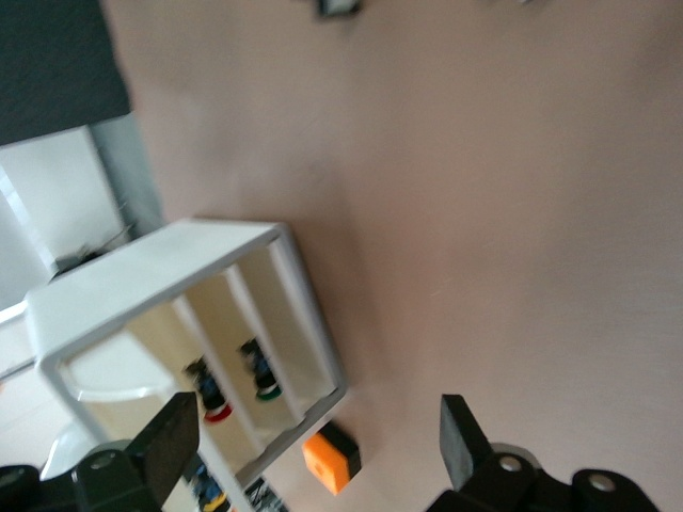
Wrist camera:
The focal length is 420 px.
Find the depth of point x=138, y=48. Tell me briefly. 613 mm, roughly.
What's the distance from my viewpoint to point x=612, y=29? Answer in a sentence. It's about 204 mm away.
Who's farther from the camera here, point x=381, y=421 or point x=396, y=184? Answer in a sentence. Point x=381, y=421 sits farther back.
